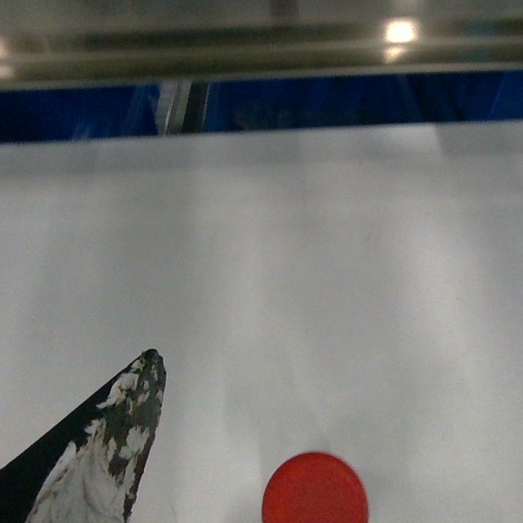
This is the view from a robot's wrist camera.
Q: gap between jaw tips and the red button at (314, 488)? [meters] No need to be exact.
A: 0.08 m
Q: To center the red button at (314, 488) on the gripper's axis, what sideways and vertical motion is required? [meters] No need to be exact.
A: 0.01 m to the left, 0.08 m down
